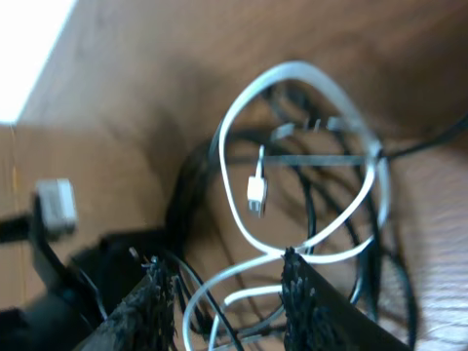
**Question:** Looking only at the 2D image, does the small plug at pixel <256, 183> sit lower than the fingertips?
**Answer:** no

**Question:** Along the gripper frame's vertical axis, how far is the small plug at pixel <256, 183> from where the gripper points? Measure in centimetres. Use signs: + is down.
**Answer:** 3.2

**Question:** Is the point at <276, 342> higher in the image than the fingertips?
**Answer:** no

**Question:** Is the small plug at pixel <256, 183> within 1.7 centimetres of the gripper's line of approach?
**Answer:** no

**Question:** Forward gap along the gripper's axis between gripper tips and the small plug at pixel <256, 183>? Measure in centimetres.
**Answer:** 13.8

